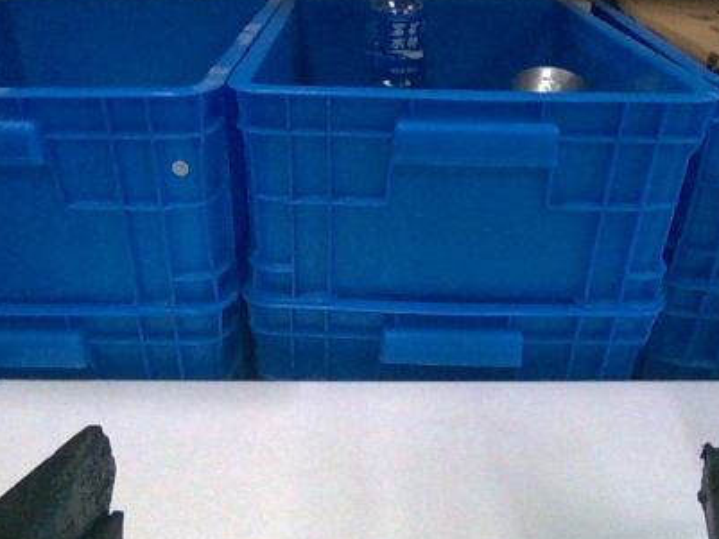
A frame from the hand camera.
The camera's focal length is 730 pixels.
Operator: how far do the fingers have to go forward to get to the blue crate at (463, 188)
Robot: 0.378 m
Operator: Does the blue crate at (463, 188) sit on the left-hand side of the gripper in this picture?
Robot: no
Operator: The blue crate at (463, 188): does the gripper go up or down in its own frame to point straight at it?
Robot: down
